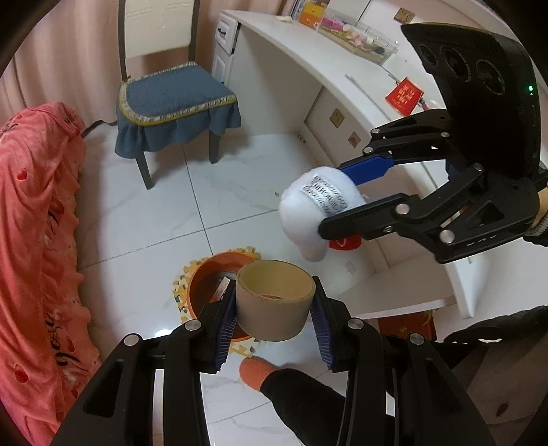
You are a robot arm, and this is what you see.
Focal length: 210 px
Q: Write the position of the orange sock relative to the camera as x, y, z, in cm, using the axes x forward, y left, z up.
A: (65.4, 5.8, -48.1)
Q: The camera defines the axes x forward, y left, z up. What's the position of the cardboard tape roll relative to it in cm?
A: (10.3, -0.1, -2.8)
